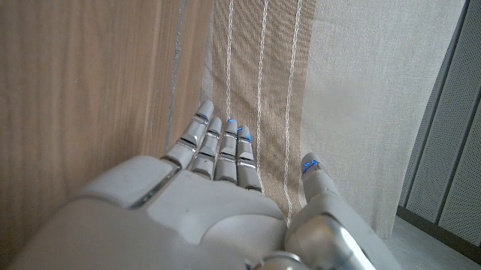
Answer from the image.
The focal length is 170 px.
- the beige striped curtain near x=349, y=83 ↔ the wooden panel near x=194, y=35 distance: 51.7 centimetres.
